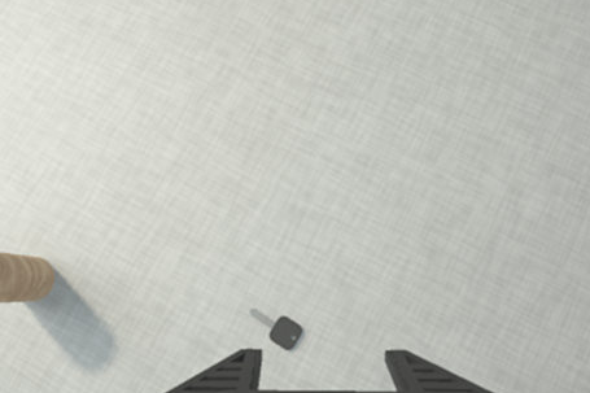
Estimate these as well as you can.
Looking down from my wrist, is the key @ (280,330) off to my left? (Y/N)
Y.
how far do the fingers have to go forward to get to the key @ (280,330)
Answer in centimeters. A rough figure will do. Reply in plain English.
To be level with the key @ (280,330), the gripper must still advance 22 cm.
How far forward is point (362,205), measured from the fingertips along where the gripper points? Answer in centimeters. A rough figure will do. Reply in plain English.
In the gripper's forward direction, the gap from the tips to point (362,205) measures 25 cm.
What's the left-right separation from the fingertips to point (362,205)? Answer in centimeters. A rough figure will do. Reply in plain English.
The left/right gap between the gripper fingers and point (362,205) measures 5 cm to the right.
